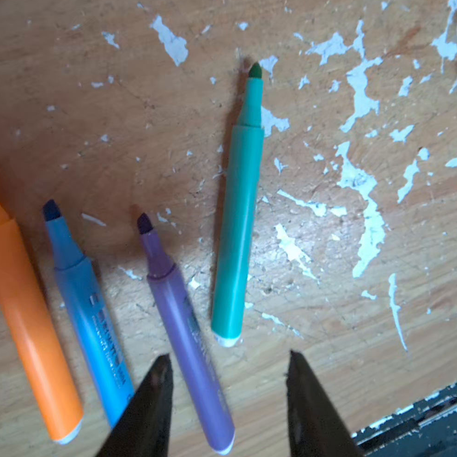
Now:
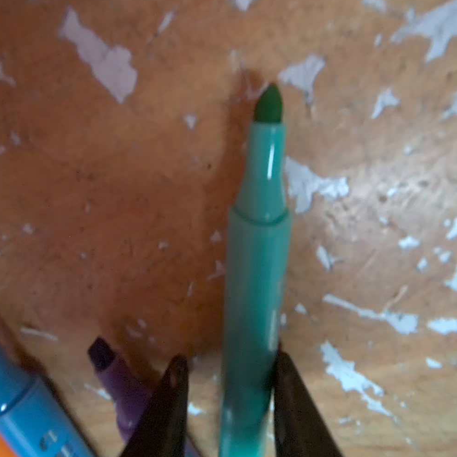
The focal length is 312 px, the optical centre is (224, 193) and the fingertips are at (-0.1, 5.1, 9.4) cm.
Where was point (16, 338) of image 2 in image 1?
[76, 222]
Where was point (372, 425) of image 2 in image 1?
[306, 288]
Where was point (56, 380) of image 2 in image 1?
[97, 262]
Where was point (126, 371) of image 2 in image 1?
[158, 240]
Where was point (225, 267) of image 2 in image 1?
[226, 166]
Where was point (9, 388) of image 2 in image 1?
[69, 255]
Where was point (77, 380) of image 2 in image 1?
[112, 263]
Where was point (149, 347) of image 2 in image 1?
[170, 229]
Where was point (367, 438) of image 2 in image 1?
[303, 300]
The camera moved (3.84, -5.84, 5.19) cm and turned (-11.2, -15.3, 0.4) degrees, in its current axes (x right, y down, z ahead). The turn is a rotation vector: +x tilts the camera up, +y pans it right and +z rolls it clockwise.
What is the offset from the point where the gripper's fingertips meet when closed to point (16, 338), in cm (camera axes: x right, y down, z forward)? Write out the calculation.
In image 1: (76, 222)
Lens distortion: small
Corrected for the turn = (76, 222) rotated by (11.2, 15.3, -0.4) degrees = (169, 161)
Shift in y = 161 − 338 = -177 px
Pixels from centre = 161 − 193 = -32 px
Depth = (focal length × move down − pixels from centre × move ahead) / shift = (312 × (-5.84) − (-32) × 5.19) / (-177) = (-1822.08 − (-166.08)) / (-177) = -1656 / (-177) = 9.4 cm
Right of the camera ≈ -6.3 cm
Down from the camera ≈ 4.0 cm
From the fingertips = (right, down, depth) − fingertips = (-6.3, 4.0, 9.4) − (-0.1, 5.1, 9.4) = (-6.2, -1.1, 0.0) cm
Between the fingers? no
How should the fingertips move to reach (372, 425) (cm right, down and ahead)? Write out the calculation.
In image 1: (306, 288)
Lens distortion: small
Corrected for the turn = (306, 288) rotated by (11.2, 15.3, -0.4) degrees = (399, 230)
Shift in y = 230 − 425 = -195 px
Pixels from centre = 230 − 193 = 37 px
Depth = (focal length × move down − pixels from centre × move ahead) / shift = (312 × (-5.84) − 37 × 5.19) / (-195) = (-1822.08 − 192.03) / (-195) = -2014.11 / (-195) = 10.3 cm
Right of the camera ≈ 4.9 cm
Down from the camera ≈ 7.2 cm
From the fingertips = (right, down, depth) − fingertips = (4.9, 7.2, 10.3) − (-0.1, 5.1, 9.4) = (5.0, 2.1, 0.9) cm
Between the fingers? no
